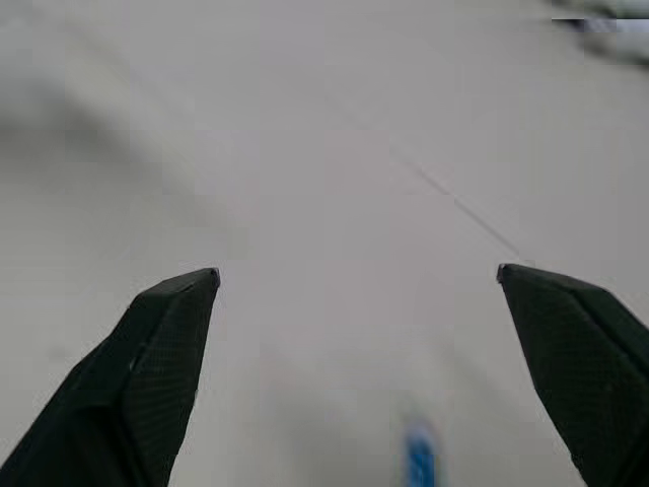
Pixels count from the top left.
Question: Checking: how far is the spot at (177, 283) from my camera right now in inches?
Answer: 3.4 inches

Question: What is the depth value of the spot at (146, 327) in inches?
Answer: 2.6 inches

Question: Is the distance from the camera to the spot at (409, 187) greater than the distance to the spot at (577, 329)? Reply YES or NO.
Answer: YES

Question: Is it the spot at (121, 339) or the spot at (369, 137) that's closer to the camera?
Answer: The spot at (121, 339)

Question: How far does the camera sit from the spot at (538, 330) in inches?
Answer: 3.3 inches

